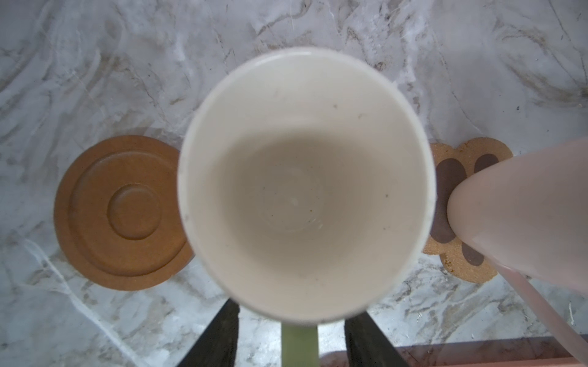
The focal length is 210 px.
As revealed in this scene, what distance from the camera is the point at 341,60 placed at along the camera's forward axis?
0.225 ft

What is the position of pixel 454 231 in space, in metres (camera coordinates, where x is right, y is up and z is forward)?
(0.139, -0.030, 0.174)

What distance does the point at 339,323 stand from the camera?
0.173 m

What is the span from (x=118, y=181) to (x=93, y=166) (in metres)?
0.021

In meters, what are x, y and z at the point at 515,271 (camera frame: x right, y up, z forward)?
(0.155, -0.050, 0.141)

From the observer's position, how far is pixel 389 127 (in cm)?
7.6

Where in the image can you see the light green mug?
[305,184]

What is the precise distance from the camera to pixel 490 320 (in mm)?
181

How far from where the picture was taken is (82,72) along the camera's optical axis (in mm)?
169

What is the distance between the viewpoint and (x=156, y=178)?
0.523 ft

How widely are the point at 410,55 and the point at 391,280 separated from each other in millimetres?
204

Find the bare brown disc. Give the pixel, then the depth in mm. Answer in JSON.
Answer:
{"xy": [124, 213], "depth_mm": 159}

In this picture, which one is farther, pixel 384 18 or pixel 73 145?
pixel 384 18

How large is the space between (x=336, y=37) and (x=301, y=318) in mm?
209

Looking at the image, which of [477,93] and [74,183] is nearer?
[74,183]

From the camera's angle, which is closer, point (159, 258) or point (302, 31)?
point (159, 258)

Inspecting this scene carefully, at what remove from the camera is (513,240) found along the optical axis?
12.2cm

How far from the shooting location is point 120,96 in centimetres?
17.0
